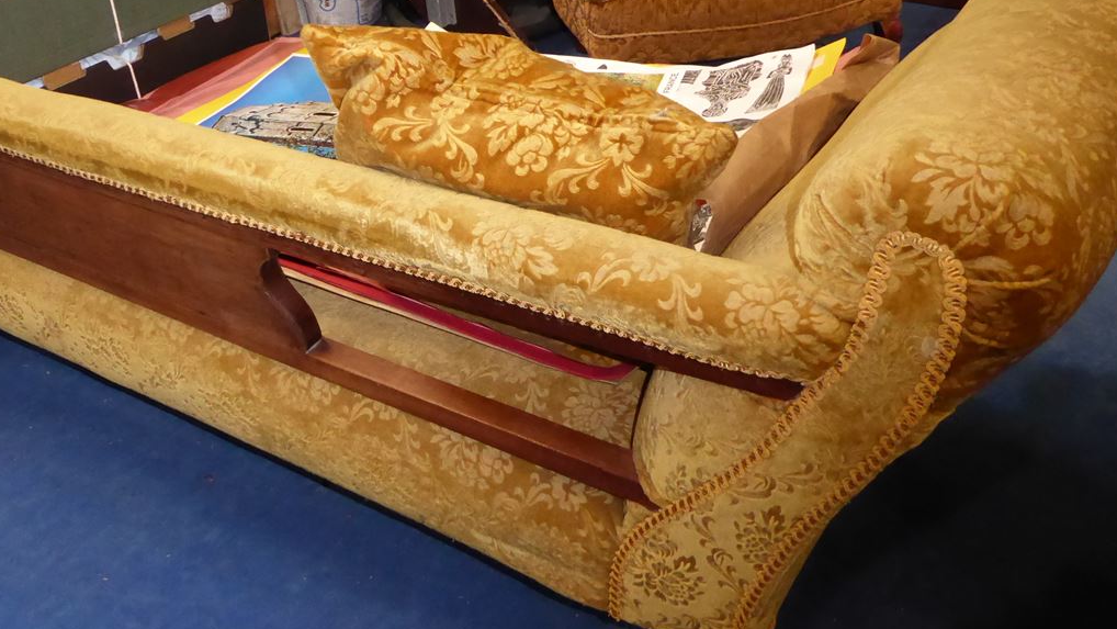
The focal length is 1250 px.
quick check: the surface at [1010, 560] or the cardboard box @ [34, 6] closer to cam? Answer: the surface at [1010, 560]
How long would a straight line from the brown paper bag @ [790, 142] to the cardboard box @ [34, 6] be, in centimeters? No need to be exact. Answer: ~94 cm
Estimate how far from the lens the brown paper bag @ [790, 142] is. In centimeters, please. No need to be exact. Answer: ~113 cm
Please report how much more distance separates the camera from the surface at [1001, 532] than from the surface at [582, 459]. In centimeters, please. No need to be exact. Answer: ~31 cm
Please report the distance between the lens and the surface at [912, 604]. In centimeters, please. No need to be exact. Answer: ~128 cm
distance from the surface at [1010, 560] to the surface at [1001, 532], in centimeters? No need to be exact. Answer: ~4 cm
How far would I have to move to get from the surface at [582, 459] to the surface at [912, 604] in a straight line, in centimeters? No need to be exact. Answer: ~47 cm
